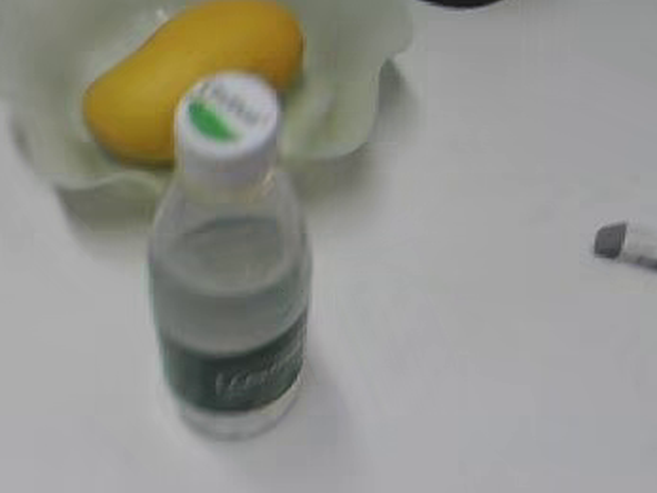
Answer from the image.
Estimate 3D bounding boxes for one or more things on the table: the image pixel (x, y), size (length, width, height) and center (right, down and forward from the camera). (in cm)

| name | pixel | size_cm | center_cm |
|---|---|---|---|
| clear plastic bottle | [231, 262] | [5.1, 4.4, 17.0] | [-3.6, 2.3, 33.8] |

